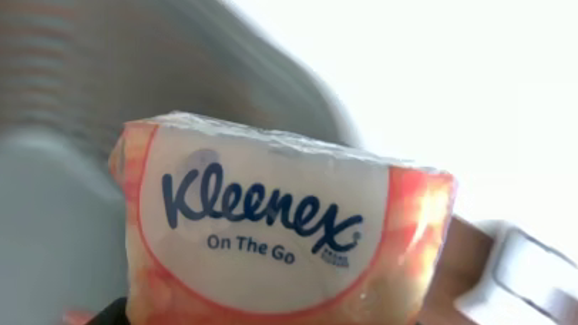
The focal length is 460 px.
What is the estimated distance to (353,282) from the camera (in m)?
0.067

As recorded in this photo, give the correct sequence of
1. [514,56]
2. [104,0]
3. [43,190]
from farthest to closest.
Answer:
[514,56]
[43,190]
[104,0]

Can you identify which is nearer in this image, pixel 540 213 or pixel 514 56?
pixel 514 56

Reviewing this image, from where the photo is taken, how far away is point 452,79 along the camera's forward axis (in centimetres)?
54.7

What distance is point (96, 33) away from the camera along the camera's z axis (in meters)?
0.344

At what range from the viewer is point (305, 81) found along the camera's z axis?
298 millimetres

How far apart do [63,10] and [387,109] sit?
1.332 ft

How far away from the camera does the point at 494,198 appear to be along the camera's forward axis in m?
0.644

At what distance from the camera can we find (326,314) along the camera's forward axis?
0.220 feet

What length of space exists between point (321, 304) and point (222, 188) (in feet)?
0.071

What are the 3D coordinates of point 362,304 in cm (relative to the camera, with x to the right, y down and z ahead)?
(1.0, 2.0, 6.8)

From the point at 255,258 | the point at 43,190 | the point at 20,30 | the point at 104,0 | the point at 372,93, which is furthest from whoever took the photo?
the point at 372,93

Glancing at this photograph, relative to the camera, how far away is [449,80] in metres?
0.550

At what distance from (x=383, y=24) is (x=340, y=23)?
5.0 cm

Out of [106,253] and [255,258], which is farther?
[106,253]

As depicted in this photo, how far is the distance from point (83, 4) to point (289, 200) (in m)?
0.328

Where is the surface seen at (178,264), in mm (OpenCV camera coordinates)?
(-16, 15, 68)

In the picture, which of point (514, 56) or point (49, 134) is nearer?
point (49, 134)

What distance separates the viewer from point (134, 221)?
69 millimetres

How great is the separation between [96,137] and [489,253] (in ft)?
1.837

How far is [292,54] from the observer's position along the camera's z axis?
0.301m

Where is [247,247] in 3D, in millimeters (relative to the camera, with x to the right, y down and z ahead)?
(-6, 12, 67)

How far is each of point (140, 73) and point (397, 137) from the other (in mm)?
386
